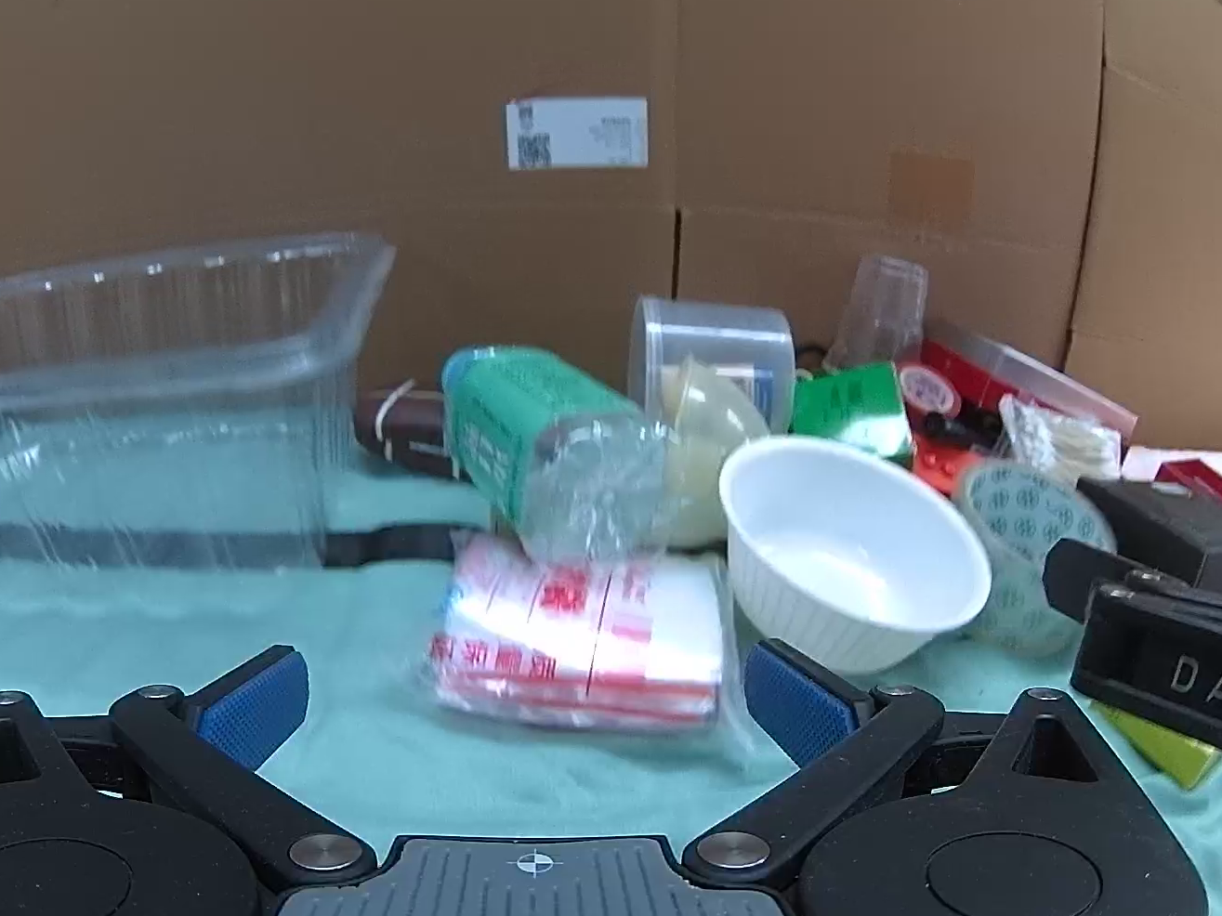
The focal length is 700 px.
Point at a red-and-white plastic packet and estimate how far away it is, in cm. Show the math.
Pixel: (575, 647)
Edges: (442, 621), (731, 652)
Size in the image = sqrt((731 - 442)^2 + (652 - 621)^2) = 291 px
True size ≈ 9.5 cm
Depth = focal length * true size / size in the image = 700 * 9.5 / 291 = 22.9 cm
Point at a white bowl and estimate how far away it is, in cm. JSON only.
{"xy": [849, 563], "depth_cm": 28.5}
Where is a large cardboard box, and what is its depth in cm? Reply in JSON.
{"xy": [890, 26], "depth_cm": 31.4}
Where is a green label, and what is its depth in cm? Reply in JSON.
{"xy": [508, 395], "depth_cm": 25.9}
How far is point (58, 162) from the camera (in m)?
0.354
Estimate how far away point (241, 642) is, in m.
0.258
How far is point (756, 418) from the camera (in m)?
0.303
